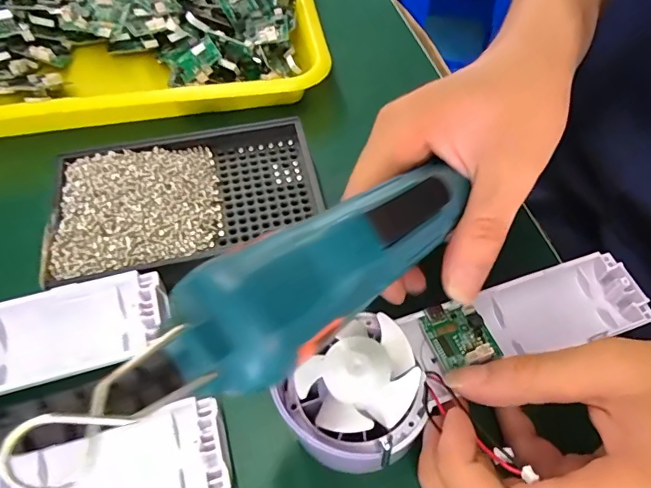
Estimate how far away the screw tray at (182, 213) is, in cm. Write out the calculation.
Endpoints: (41, 247), (325, 202)
Physical size ≈ 15.4 cm
Size in the image = √((325 - 41)² + (247 - 202)²) = 288 px
Focal length ≈ 460 px
Distance = focal length · physical size / size in the image = 460 · 15.4 / 288 = 24.6 cm
